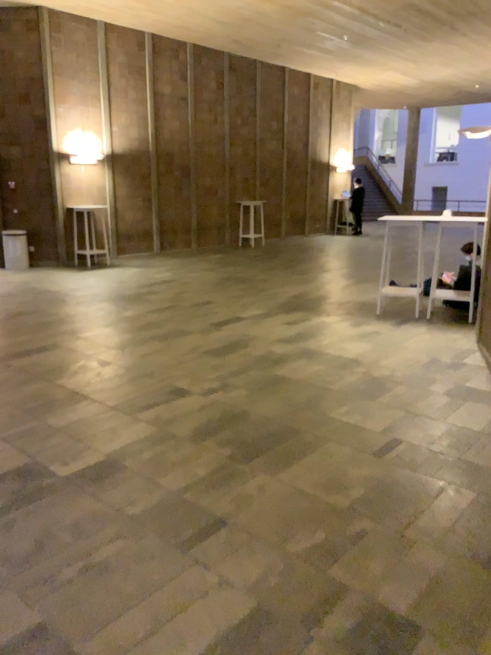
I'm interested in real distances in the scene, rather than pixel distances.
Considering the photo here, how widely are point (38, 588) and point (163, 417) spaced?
1696 mm

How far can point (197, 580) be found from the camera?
7.36 feet

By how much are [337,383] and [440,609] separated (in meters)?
2.45

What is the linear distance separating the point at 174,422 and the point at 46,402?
1.05m

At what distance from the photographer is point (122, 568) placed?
2314mm

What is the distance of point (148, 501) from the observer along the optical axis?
280 centimetres

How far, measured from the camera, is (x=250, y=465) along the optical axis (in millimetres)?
3168

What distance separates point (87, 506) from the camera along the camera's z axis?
2746 mm

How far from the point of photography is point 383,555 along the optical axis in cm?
239

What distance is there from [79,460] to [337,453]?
153 cm

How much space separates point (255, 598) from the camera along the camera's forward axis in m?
2.15

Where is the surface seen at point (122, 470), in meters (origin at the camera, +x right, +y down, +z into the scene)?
(-0.69, 0.85, 3.09)

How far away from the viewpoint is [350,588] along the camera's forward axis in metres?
2.19

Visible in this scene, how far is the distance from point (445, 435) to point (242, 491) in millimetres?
1464

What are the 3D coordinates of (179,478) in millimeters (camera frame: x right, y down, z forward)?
(-360, 871, 3021)

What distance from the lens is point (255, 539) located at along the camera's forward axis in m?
2.50

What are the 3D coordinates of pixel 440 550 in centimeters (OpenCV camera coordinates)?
(87, 102, 243)
